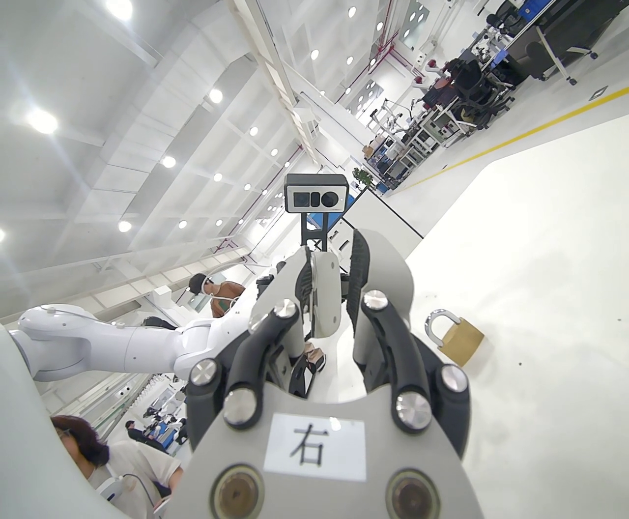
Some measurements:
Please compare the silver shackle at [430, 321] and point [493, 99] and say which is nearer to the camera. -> The silver shackle at [430, 321].
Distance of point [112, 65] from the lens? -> 7.7 ft.
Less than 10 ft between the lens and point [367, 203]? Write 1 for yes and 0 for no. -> 1
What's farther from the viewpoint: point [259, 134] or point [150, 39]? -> Point [259, 134].
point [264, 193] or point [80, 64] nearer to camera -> Point [80, 64].
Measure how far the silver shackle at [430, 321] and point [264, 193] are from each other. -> 21.8 ft.
